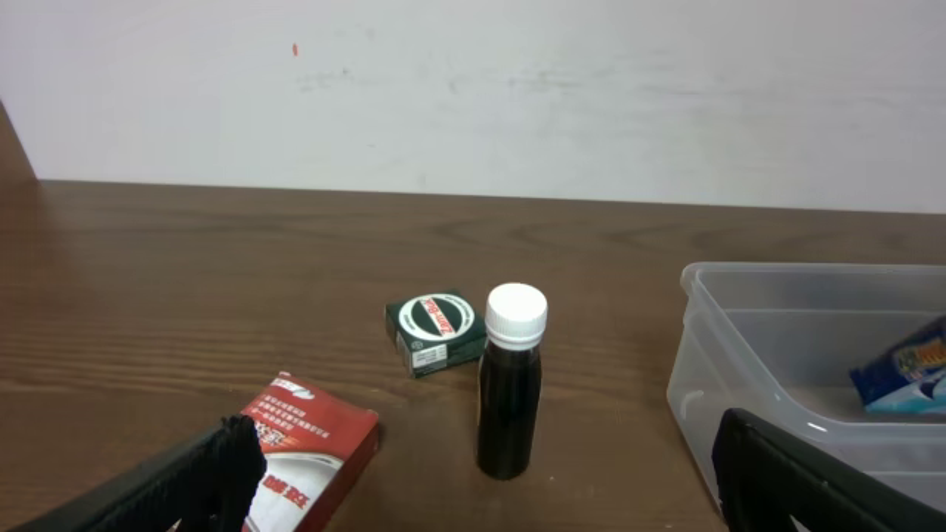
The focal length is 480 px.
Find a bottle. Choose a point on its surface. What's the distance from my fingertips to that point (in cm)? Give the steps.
Where the fingertips would meet: pixel (471, 436), depth ≈ 9.5 cm
Bottle: pixel (518, 308), depth ≈ 22.9 cm
Forward = object depth - fingertip depth = 22.9 - 9.5 = 13.4 cm
Right of the fingertips ≈ 2.1 cm
Down from the fingertips ≈ -1.4 cm
Total distance = √(forward² + right² + down²) = √(13.4² + 2.1² + (-1.4)²) = 13.6 cm
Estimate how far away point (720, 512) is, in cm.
26.3
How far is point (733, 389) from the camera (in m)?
0.240
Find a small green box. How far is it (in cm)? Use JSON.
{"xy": [435, 324], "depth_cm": 35.0}
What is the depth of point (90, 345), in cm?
35.4
